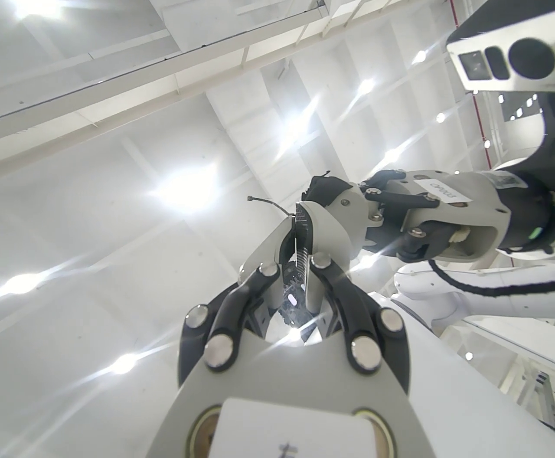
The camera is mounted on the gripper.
How far back from the lens is the point at (421,200)?
A. 0.04m
B. 0.14m
C. 0.08m
Answer: B
So how far away from us is the point at (248,73) in this picture?
A. 2.18m
B. 3.58m
Answer: A
The point at (424,154) is how far from the point at (223,273)?
A. 10.79m
B. 6.59m
C. 4.02m
Answer: C
Check: the point at (111,147) nearer than 3.5m to camera?
A. Yes
B. No
Answer: A
Is the point at (142,367) or is the point at (424,154) the farther one from the camera?
A. the point at (424,154)
B. the point at (142,367)
Answer: A
Taking depth into account, what's the distance between the point at (248,73) and the point at (285,182)?
A. 0.66m
B. 1.31m
C. 2.60m
Answer: B
